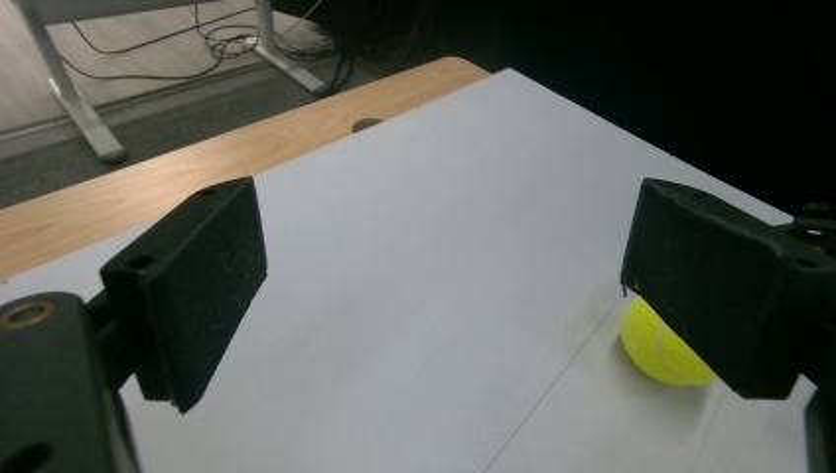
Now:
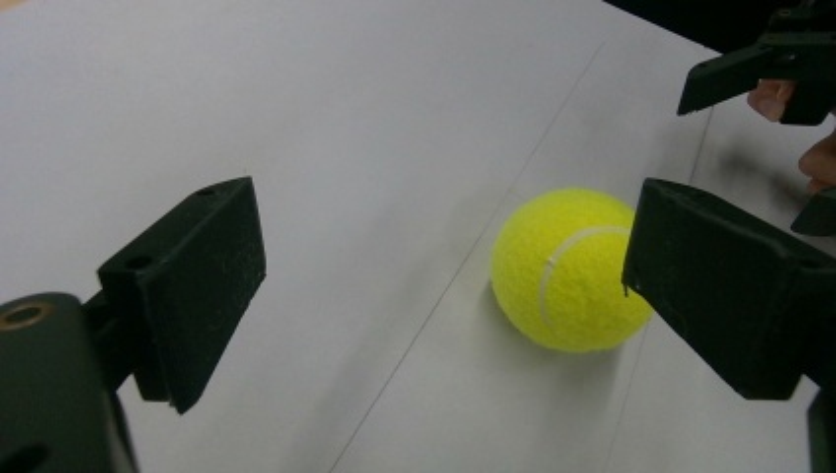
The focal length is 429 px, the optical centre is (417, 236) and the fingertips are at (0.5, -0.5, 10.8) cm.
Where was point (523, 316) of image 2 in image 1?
[644, 352]
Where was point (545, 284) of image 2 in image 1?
[661, 333]
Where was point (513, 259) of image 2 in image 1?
[640, 317]
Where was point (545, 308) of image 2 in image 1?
[660, 347]
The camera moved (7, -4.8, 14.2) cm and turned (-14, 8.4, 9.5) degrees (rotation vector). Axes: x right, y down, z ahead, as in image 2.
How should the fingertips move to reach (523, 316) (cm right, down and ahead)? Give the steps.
Match in image 1: (644, 352)
Lens distortion: small
Without the rotation = (644, 352) rotated by (14, -8.4, -9.5) degrees = (571, 211)
Shift in y = 211 - 316 = -105 px
Pixels from centre = 211 - 236 = -25 px
Depth = (focal length · move down - pixels from centre · move ahead) / shift = (429 · (-4.8) - (-25) · 14.2) / (-105) = (-2059.2 - (-355)) / (-105) = -1704.2 / (-105) = 16.2 cm
Right of the camera = (x - centre x) · depth / focal length = (523 - 417) · 16.2 / 429 = 4.0 cm
Down from the camera = (y - centre y) · depth / focal length = (316 - 236) · 16.2 / 429 = 3.0 cm
From the fingertips = (right, down, depth) - fingertips = (4.0, 3.0, 16.2) - (0.5, -0.5, 10.8) = (3.5, 3.5, 5.4) cm
Would closing now pinch that exact spot? no
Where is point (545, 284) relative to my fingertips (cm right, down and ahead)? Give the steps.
Match in image 1: (661, 333)
Lens distortion: small
Without the rotation = (661, 333) rotated by (14, -8.4, -9.5) degrees = (584, 191)
Shift in y = 191 - 284 = -93 px
Pixels from centre = 191 - 236 = -45 px
Depth = (focal length · move down - pixels from centre · move ahead) / shift = (429 · (-4.8) - (-45) · 14.2) / (-93) = (-2059.2 - (-639)) / (-93) = -1420.2 / (-93) = 15.3 cm
Right of the camera = (x - centre x) · depth / focal length = (545 - 417) · 15.3 / 429 = 4.6 cm
Down from the camera = (y - centre y) · depth / focal length = (284 - 236) · 15.3 / 429 = 1.7 cm
From the fingertips = (right, down, depth) - fingertips = (4.6, 1.7, 15.3) - (0.5, -0.5, 10.8) = (4.1, 2.2, 4.5) cm
Would closing now pinch that exact spot? no
